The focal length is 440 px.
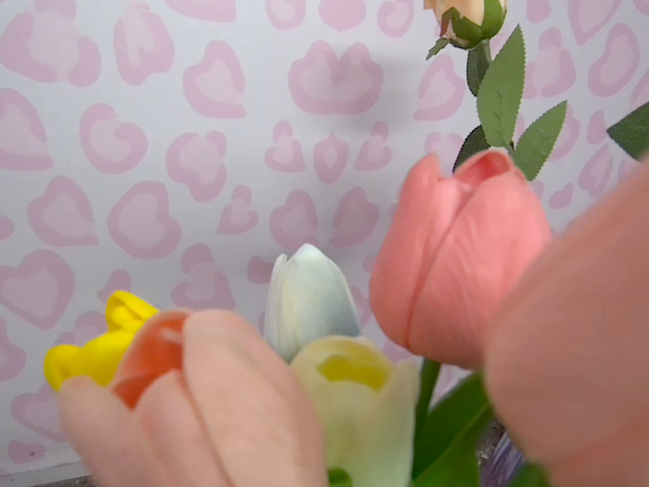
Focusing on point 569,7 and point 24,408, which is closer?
point 24,408

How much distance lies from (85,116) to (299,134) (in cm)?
20.2

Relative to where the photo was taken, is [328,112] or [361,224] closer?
[328,112]

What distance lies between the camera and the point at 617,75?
0.61 meters

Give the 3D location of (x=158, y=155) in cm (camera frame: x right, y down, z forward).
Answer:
(-15.8, -7.6, 40.4)

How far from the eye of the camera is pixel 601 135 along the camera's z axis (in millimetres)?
633

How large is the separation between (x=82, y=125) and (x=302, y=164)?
21.3cm

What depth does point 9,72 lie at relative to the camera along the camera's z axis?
33.6 cm

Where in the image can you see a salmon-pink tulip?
(218, 443)

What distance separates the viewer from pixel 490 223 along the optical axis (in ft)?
0.30

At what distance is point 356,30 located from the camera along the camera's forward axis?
0.46m

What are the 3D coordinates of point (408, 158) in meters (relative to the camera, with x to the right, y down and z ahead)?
(0.087, -0.086, 0.524)

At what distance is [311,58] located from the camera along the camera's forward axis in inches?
17.57

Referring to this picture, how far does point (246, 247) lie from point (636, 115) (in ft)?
1.11

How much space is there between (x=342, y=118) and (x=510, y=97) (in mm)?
175

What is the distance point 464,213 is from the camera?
0.09m

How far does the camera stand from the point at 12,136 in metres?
0.35

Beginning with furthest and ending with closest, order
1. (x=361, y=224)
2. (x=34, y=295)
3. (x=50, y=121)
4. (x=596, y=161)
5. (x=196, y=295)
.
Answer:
(x=596, y=161), (x=361, y=224), (x=196, y=295), (x=34, y=295), (x=50, y=121)
